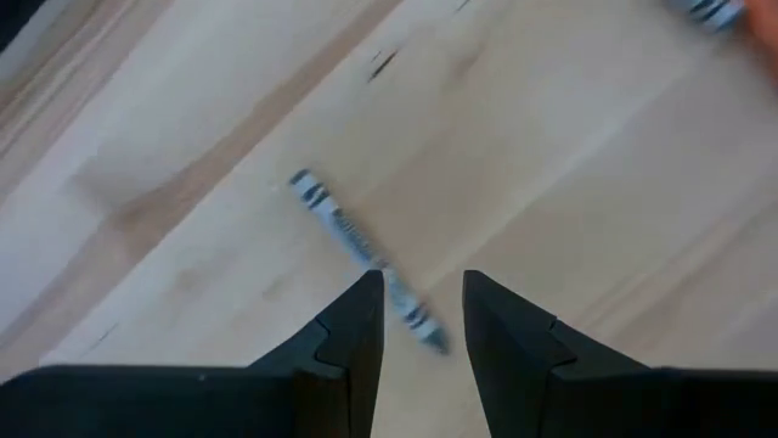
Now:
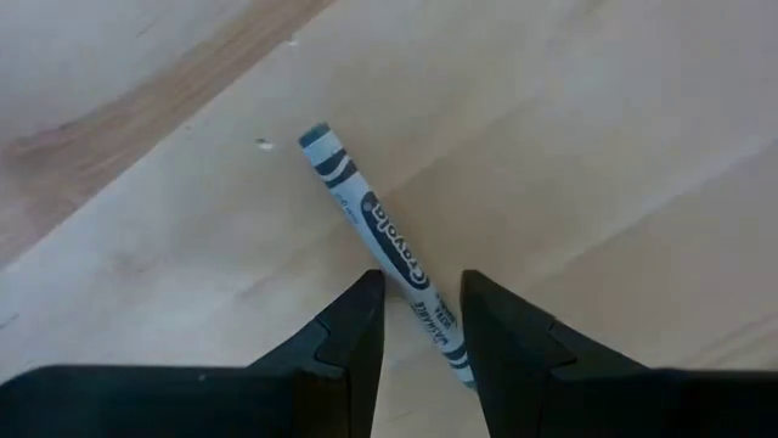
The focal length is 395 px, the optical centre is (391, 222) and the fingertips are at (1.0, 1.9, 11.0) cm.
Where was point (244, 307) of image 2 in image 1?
[266, 303]
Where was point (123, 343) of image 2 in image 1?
[186, 341]
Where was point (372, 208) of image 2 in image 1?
[340, 219]
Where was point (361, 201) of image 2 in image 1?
[332, 215]
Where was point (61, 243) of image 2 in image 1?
[146, 270]
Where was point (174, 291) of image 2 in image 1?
[218, 296]
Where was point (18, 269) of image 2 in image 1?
[120, 291]
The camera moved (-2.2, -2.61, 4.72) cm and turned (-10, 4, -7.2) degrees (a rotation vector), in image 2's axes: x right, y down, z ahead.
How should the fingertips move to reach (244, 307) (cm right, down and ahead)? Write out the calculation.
In image 1: (266, 303)
Lens distortion: small
Without the rotation = (266, 303) rotated by (10, -4, 7.2) degrees = (232, 216)
Shift in y = 216 − 307 = -91 px
Pixels from centre = 216 − 222 = -6 px
Depth = (focal length × move down − pixels from centre × move ahead) ÷ shift = (395 × (-2.61) − (-6) × 4.72) ÷ (-91) = (-1030.95 − (-28.32)) ÷ (-91) = -1002.63 ÷ (-91) = 11.0 cm
Right of the camera = (x − centre x) × depth ÷ focal length = (244 − 391) × 11.0 ÷ 395 = -4.1 cm
Down from the camera = (y − centre y) × depth ÷ focal length = (307 − 222) × 11.0 ÷ 395 = 2.4 cm
Offset = (right, down, depth) − fingertips = (-4.1, 2.4, 11.0) − (1.0, 1.9, 11.0) = (-5.1, 0.5, 0.0) cm
Between the fingers? no
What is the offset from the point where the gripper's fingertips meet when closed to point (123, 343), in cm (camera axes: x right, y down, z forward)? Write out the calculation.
In image 1: (186, 341)
Lens distortion: small
Without the rotation = (186, 341) rotated by (10, -4, 7.2) degrees = (147, 244)
Shift in y = 244 − 343 = -99 px
Pixels from centre = 244 − 222 = 22 px
Depth = (focal length × move down − pixels from centre × move ahead) ÷ shift = (395 × (-2.61) − 22 × 4.72) ÷ (-99) = (-1030.95 − 103.84) ÷ (-99) = -1134.79 ÷ (-99) = 11.5 cm
Right of the camera = (x − centre x) × depth ÷ focal length = (123 − 391) × 11.5 ÷ 395 = -7.8 cm
Down from the camera = (y − centre y) × depth ÷ focal length = (343 − 222) × 11.5 ÷ 395 = 3.5 cm
Offset = (right, down, depth) − fingertips = (-7.8, 3.5, 11.5) − (1.0, 1.9, 11.0) = (-8.8, 1.6, 0.5) cm
Between the fingers? no
